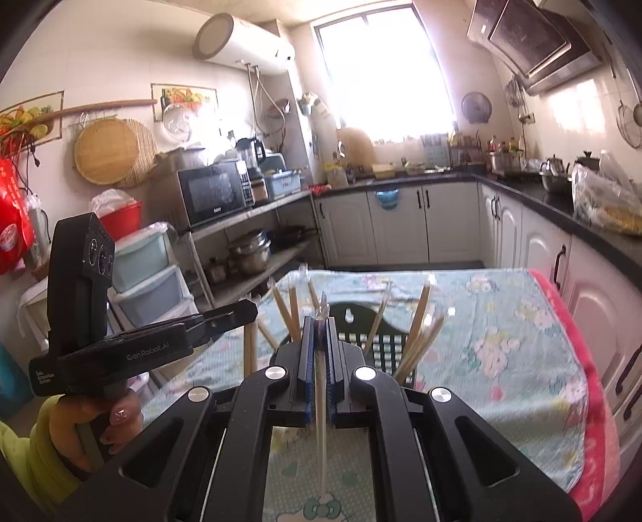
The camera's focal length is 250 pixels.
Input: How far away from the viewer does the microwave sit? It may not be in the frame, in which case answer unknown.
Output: 1.05 m
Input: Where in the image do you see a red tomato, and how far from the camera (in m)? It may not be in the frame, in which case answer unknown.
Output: unknown
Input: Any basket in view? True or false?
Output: true
